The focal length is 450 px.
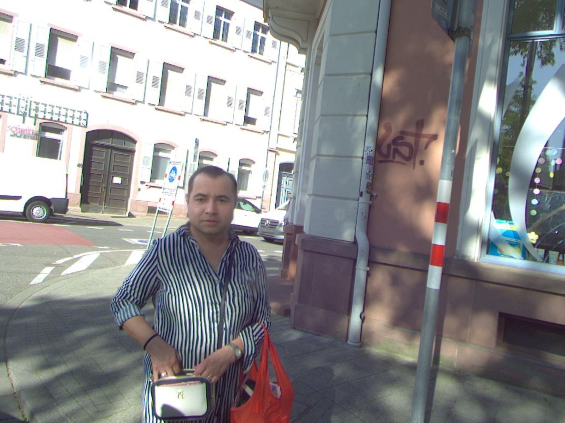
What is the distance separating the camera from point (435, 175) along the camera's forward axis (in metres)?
4.14

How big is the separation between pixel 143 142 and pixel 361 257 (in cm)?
1844

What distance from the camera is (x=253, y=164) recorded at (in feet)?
81.4

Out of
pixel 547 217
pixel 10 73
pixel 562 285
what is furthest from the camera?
pixel 10 73

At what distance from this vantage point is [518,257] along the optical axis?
3.99 metres

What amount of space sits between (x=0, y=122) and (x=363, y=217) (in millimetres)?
18140

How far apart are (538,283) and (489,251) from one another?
20.9 inches

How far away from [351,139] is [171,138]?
18.5 m

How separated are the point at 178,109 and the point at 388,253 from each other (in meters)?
19.4

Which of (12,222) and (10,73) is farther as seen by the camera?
(10,73)

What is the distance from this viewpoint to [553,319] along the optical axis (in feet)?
11.7

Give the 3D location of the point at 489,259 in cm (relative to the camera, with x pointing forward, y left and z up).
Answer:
(409, -187, -42)

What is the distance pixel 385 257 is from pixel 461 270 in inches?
26.3

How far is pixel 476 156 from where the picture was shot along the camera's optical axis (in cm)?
395

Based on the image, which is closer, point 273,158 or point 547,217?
point 547,217

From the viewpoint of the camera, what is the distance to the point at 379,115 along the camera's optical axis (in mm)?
4324

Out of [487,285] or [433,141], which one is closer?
[487,285]

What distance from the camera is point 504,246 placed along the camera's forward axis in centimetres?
403

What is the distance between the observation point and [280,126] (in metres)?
25.5

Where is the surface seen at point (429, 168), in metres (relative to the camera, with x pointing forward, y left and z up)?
(4.15, -1.36, 0.38)

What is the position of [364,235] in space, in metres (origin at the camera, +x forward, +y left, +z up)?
(4.29, -0.78, -0.22)

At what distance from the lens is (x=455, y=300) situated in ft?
13.0

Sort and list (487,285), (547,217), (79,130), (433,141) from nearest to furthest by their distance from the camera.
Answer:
(487,285)
(433,141)
(547,217)
(79,130)
